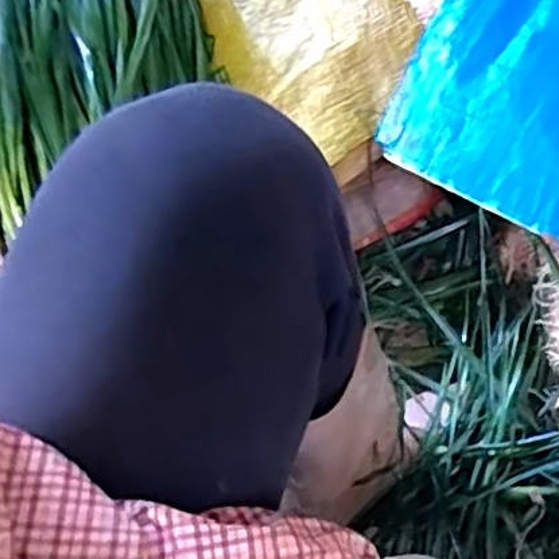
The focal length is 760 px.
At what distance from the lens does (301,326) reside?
0.32 meters

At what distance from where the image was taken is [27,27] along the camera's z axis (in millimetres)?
701

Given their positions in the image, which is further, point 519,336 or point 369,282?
point 369,282

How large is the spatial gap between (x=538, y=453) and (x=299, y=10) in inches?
16.33

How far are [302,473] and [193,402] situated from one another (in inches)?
5.88

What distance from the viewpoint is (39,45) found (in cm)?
67.6

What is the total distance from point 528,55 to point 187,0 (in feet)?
1.08

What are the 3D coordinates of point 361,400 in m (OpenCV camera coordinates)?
(0.055, 0.078, 0.492)

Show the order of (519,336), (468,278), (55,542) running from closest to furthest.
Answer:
(55,542) < (519,336) < (468,278)

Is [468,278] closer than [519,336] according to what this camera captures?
No

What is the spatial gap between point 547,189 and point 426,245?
216 millimetres

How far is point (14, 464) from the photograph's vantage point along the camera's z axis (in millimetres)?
311

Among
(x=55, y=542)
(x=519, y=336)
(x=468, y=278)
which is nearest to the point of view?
(x=55, y=542)

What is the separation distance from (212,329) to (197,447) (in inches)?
2.16

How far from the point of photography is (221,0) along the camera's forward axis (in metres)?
0.70

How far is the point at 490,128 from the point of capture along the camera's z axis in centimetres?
53.8

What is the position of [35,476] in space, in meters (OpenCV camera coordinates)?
(-0.086, 0.072, 0.309)

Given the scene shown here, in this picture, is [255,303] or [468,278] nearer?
[255,303]

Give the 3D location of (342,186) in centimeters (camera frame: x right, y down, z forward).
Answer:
(5.8, -8.1, 65.9)

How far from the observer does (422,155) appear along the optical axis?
1.859ft

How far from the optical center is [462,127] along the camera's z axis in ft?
1.79

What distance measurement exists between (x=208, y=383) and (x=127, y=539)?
6.5cm

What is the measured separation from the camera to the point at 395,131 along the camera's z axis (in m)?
0.58
